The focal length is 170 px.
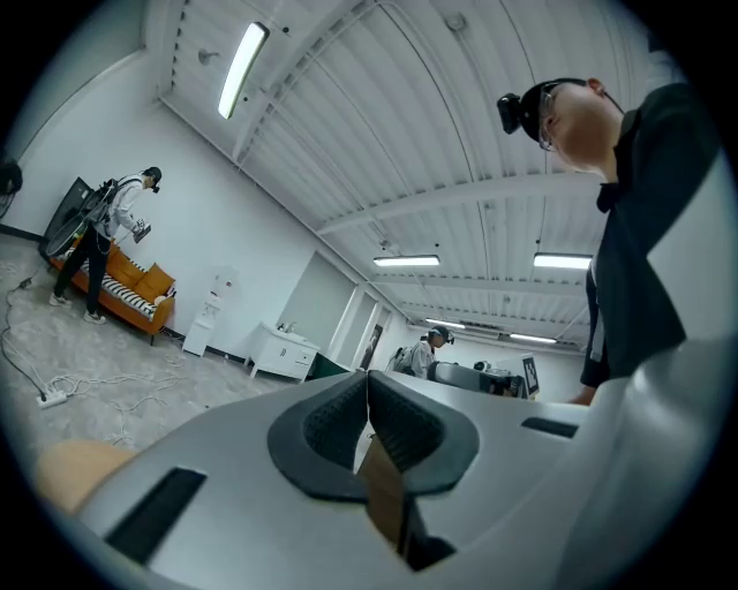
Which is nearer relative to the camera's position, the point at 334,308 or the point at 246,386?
the point at 246,386

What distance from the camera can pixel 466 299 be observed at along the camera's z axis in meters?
3.741

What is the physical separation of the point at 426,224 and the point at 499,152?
4.277 feet

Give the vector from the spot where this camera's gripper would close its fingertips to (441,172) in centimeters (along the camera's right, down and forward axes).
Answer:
(75.4, -128.3, 141.0)

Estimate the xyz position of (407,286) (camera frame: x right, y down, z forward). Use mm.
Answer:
(988, -101, 4216)

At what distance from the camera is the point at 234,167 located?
82.00 inches

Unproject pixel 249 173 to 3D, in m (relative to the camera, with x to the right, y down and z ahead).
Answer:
(-1.897, -1.889, 2.163)

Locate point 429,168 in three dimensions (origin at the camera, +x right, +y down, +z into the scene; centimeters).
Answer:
(64.4, -126.7, 153.4)

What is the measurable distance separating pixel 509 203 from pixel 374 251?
8.150 ft

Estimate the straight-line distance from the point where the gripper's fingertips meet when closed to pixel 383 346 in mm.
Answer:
5201

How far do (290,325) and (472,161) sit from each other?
11.686 ft

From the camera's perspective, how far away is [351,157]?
1722 millimetres

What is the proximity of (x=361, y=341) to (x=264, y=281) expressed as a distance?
10.097 ft

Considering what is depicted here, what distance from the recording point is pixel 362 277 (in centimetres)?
457.5

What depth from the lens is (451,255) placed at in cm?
266.3

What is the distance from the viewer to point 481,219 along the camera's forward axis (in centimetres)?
181.9

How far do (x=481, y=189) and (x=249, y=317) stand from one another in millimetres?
3570

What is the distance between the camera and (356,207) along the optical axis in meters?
2.511

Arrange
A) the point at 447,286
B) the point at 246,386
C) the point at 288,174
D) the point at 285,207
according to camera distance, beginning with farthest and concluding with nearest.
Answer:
1. the point at 447,286
2. the point at 285,207
3. the point at 288,174
4. the point at 246,386

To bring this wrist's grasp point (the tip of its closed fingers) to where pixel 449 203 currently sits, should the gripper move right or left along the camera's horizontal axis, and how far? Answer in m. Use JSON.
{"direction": "right", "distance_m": 0.847}

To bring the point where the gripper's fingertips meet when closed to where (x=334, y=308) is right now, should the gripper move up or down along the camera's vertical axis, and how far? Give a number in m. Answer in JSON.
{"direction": "down", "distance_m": 0.369}

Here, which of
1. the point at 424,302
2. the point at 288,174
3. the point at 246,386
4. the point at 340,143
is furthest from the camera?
the point at 424,302

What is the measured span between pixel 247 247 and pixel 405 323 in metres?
4.656

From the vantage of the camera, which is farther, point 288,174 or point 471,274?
point 471,274

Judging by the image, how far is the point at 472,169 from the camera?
1.330 meters

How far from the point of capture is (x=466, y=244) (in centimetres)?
231.5

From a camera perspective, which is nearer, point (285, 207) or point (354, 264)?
point (285, 207)
